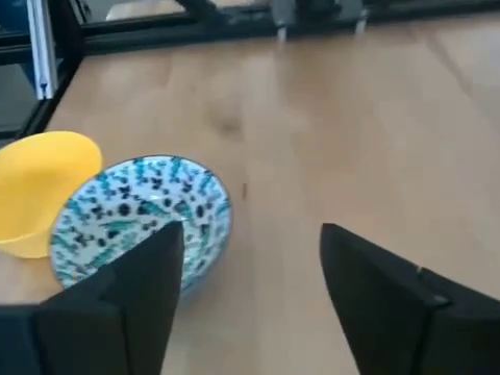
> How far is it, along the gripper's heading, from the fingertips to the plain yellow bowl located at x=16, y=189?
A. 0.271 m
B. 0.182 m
B
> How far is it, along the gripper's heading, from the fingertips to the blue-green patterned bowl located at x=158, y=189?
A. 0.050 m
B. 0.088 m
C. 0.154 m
C
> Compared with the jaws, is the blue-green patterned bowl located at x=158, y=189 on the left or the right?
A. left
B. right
A
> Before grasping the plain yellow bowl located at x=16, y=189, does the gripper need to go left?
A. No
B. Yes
B
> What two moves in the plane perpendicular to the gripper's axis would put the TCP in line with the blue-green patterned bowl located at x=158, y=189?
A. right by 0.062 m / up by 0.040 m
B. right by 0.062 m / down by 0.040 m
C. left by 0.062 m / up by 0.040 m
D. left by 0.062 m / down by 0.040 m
D
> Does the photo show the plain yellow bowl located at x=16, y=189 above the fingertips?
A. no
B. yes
B
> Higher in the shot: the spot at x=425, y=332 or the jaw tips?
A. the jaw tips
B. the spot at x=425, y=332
A
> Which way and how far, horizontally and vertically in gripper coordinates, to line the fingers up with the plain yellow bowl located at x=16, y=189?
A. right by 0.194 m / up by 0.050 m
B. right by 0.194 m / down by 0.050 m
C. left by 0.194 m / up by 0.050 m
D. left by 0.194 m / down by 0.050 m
D
